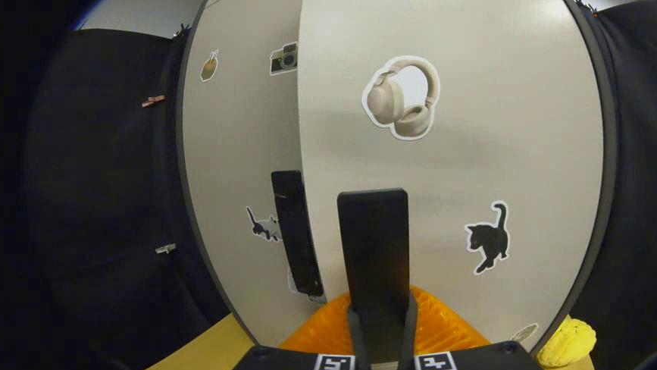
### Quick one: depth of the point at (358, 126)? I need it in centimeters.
It's 12.4 cm away.

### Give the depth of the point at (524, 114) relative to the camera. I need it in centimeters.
It's 10.3 cm away.

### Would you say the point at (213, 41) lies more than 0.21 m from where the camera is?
Yep.

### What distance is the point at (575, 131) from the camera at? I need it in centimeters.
9.5 cm, roughly.

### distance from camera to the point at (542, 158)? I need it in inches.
The depth is 4.3 in.

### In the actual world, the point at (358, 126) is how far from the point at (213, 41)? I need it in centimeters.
Close to 31.2 cm.

